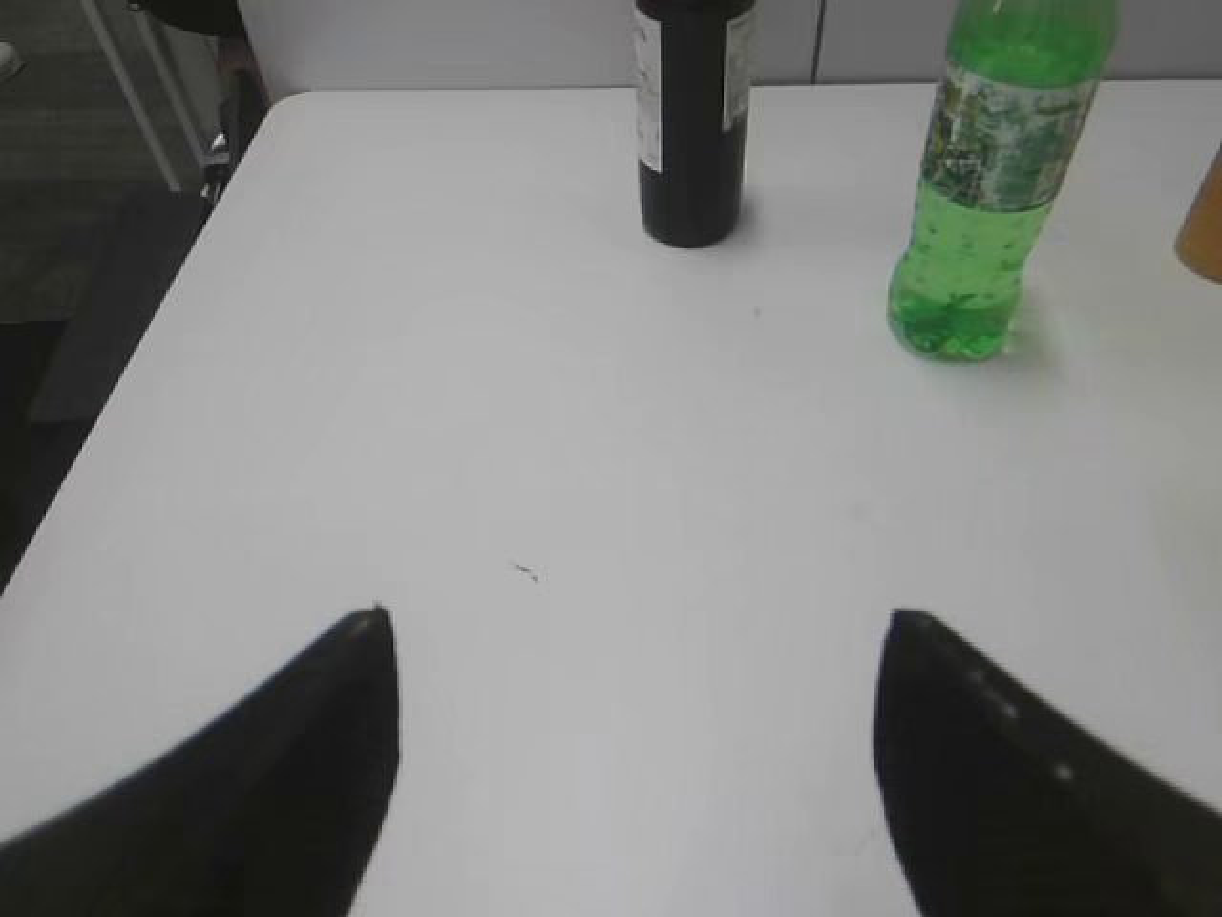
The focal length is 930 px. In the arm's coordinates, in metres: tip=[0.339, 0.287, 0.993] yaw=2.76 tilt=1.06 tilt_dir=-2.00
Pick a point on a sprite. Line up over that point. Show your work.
Sprite: pixel (984, 182)
Where the gripper would land: below the picture
Error right in the picture ≈ 0.153 m
Error up in the picture ≈ 0.269 m
Picture right, in the arm's axes = (cos(yaw), sin(yaw)) = (cos(2.76), sin(2.76)) = (-0.928, 0.372)
Picture up, in the arm's axes = (-sin(yaw), cos(yaw)) = (-0.372, -0.928)
Move = error right × picture right + error up × picture up = 0.153 × (-0.928, 0.372) + 0.269 × (-0.372, -0.928) = (-0.242, -0.193) m
New position = tip + move = (0.339, 0.287) + (-0.242, -0.193) = (0.097, 0.094) m
Length of the move = √((-0.242)² + (-0.193)²) = 0.310 m
Lined up to begin with (within 0.02 m)? 0.310 ≥ 0.02, so no
